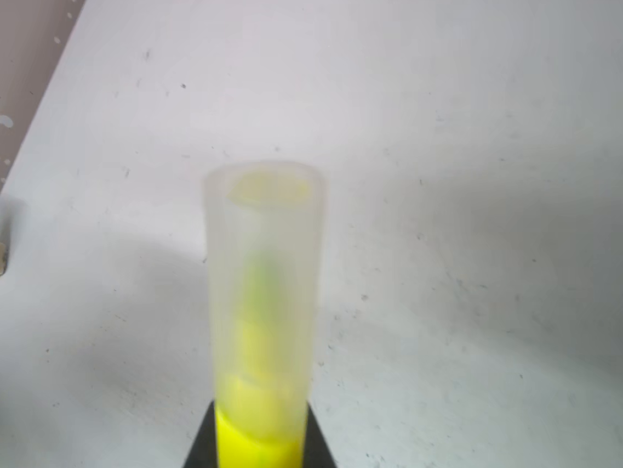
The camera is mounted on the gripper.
Q1. More than 3 cm between the camera and pixel <280, 452>? True or false?
A1. True

Q2. Which is further into the scene, pixel <349, 9> or pixel <498, 163>?
A2. Pixel <349, 9>

Q3. Give the depth of pixel <263, 1> relative to the camera. Roughly is fine.
A3. 36 cm

Q4. How far does the camera sit from pixel <617, 292>? Roughly is fine.
A4. 20 cm

Q5. Depth of pixel <166, 134> from the viewer? Roughly is fine.
A5. 37 cm

Q6. How far from the camera would you say pixel <586, 298> is? Roughly is fine.
A6. 21 cm

